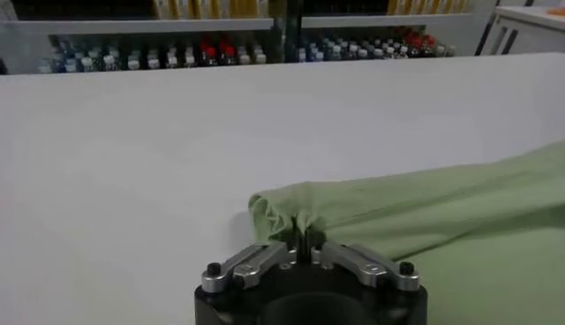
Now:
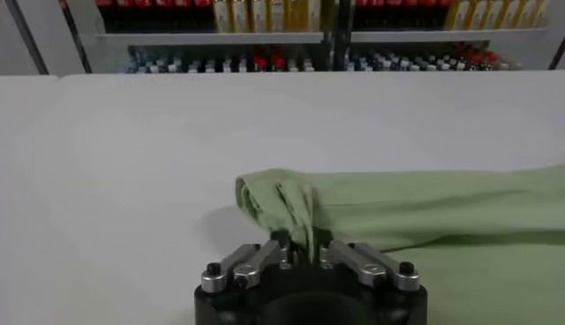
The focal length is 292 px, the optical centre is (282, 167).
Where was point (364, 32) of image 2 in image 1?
[313, 17]
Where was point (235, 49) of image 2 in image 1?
[178, 35]
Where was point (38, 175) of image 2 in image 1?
out of view
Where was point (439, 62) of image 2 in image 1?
[384, 46]
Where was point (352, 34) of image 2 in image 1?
[302, 19]
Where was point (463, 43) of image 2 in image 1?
[403, 27]
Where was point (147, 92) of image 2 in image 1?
[92, 95]
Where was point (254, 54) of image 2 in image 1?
[201, 42]
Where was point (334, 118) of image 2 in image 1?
[307, 115]
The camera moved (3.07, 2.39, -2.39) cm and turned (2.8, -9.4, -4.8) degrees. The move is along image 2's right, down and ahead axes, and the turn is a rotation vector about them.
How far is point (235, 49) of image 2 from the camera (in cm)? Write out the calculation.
Match in image 1: (178, 35)
Lens distortion: small
Corrected for the turn = (178, 35) rotated by (-2.8, 9.4, 4.8) degrees = (241, 51)
Parallax in x = 241 - 235 = 6 px, too small to triangulate
Depth ~ 139.9 cm
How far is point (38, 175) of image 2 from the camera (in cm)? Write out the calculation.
Match in image 1: out of view, so can't triangulate
Depth ~ 30.6 cm
